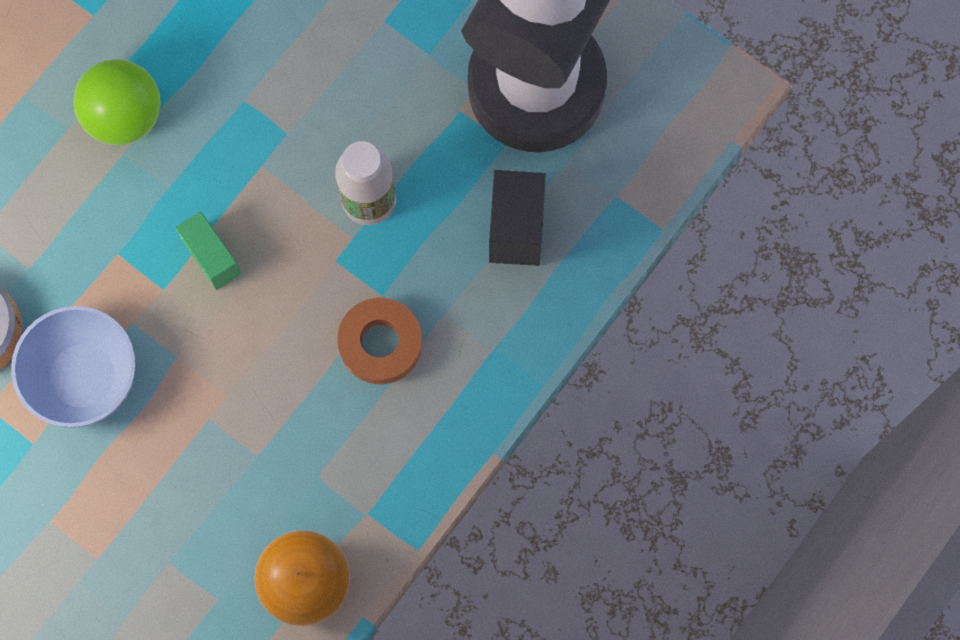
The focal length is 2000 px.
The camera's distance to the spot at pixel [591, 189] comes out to 1.68 m.
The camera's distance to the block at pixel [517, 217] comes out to 1.60 m.
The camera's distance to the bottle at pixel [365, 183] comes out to 1.59 m.
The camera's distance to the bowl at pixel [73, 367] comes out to 1.64 m.
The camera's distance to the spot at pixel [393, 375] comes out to 1.62 m.
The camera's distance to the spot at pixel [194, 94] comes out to 1.70 m.
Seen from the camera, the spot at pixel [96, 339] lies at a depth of 1.64 m.
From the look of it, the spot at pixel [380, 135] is 1.69 m from the camera.
